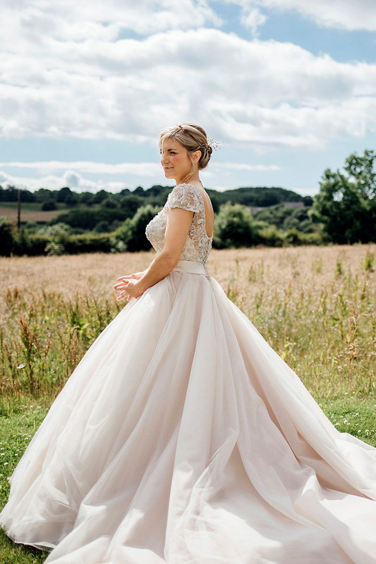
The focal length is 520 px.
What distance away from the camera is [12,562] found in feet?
10.7

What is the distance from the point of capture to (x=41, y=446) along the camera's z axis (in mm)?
3789

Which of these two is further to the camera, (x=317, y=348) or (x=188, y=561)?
(x=317, y=348)

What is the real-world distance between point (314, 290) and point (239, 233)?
1463 inches

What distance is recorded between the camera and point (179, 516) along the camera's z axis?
10.1 ft

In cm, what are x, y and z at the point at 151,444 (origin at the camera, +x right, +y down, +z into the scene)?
(-24, 110, 354)

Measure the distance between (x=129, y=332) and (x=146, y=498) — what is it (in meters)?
1.15

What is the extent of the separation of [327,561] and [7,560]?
6.35 ft

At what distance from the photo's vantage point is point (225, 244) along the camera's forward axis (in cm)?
4580

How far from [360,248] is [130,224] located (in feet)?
86.0

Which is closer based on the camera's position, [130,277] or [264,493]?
[264,493]

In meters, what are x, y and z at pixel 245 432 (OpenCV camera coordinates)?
(0.40, 1.03, 3.56)

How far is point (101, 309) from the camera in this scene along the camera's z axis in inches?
308

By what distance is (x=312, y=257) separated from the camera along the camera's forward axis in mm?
20209

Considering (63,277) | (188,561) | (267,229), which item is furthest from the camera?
(267,229)

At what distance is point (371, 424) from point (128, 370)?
2.93m

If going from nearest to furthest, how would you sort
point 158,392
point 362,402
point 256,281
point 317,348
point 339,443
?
point 158,392 < point 339,443 < point 362,402 < point 317,348 < point 256,281

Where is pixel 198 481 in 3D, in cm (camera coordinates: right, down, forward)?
(7, 124, 324)

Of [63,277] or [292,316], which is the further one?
[63,277]

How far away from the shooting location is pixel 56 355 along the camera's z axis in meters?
7.27

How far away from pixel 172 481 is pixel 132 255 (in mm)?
26764

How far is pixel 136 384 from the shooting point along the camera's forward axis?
3662 mm

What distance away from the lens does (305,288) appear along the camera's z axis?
10.6 m
